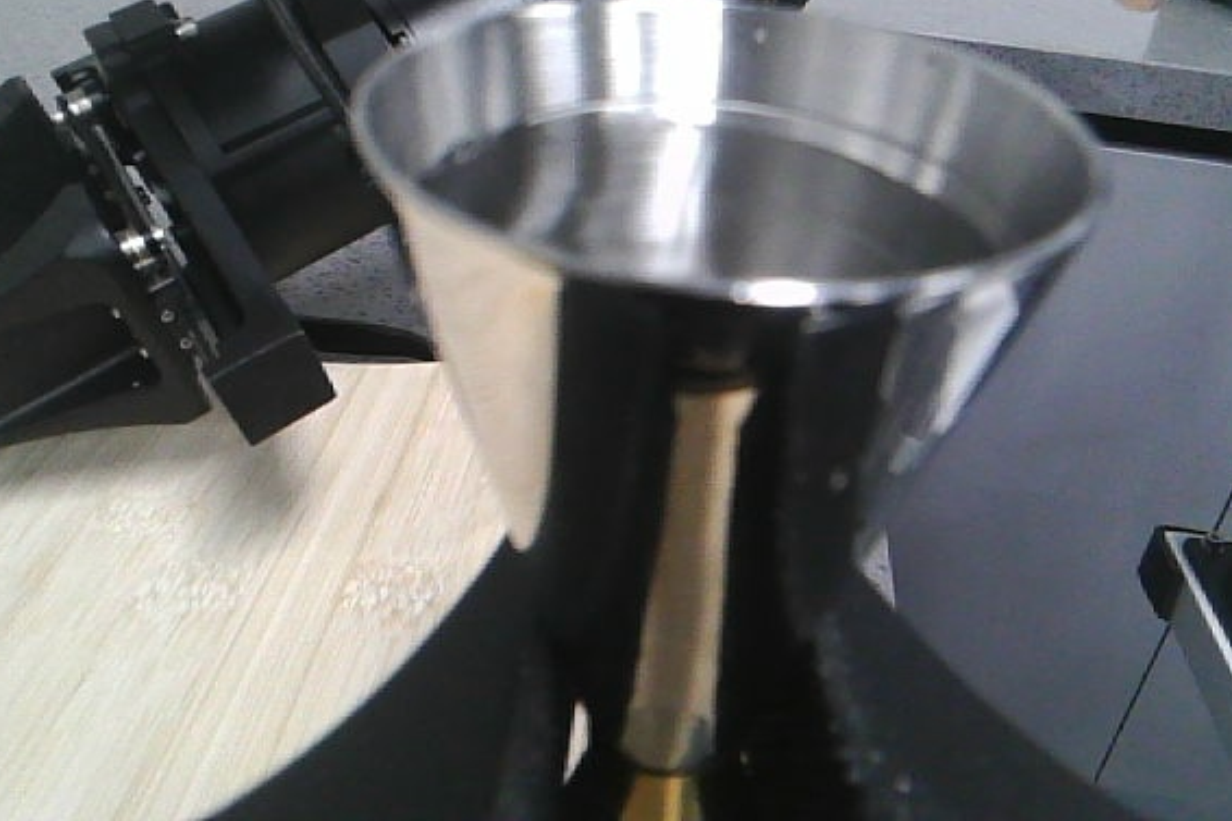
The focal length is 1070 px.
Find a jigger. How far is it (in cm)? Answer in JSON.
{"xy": [730, 244], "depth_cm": 11.5}
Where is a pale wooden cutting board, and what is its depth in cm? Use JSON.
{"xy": [194, 597], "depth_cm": 22.3}
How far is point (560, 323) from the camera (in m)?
0.06
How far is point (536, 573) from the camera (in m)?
0.08
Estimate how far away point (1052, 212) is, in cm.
9.2
